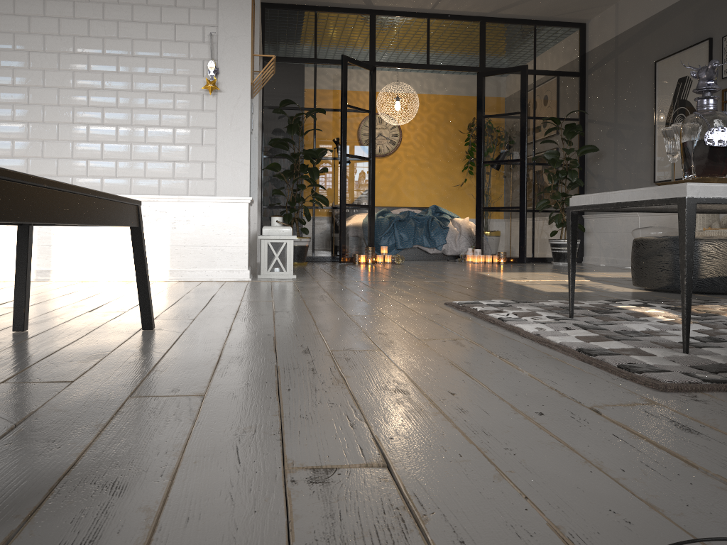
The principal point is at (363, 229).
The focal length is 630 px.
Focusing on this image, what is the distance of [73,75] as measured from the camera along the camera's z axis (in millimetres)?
4286

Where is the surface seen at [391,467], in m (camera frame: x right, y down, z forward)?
(0.04, 0.36, 0.96)

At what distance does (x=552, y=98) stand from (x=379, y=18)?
92.7 inches

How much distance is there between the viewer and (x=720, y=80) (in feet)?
18.0

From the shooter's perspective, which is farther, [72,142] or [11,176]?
[72,142]

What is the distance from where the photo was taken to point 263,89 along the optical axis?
7.25m

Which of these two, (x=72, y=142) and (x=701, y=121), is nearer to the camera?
(x=701, y=121)

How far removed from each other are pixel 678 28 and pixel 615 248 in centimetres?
241

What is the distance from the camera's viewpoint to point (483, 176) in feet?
24.9

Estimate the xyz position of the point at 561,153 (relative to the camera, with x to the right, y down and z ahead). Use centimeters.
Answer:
(247, -94, 781)

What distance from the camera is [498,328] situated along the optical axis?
7.68 ft

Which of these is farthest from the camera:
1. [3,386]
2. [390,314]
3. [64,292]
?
[64,292]

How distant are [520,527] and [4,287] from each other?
3.81 meters

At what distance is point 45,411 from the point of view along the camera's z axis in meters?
1.22

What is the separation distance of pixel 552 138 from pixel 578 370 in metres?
6.57

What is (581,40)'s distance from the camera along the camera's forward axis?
7835mm

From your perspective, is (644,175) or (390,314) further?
(644,175)

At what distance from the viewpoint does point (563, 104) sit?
7.81 metres

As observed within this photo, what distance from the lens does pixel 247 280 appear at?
4.44 meters

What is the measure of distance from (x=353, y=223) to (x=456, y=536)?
6.39m

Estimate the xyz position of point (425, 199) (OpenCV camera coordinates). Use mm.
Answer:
(1015, -499, 10266)

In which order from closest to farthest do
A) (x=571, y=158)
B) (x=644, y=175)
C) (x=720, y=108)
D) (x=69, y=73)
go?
(x=69, y=73)
(x=720, y=108)
(x=644, y=175)
(x=571, y=158)

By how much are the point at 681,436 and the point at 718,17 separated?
18.3 ft
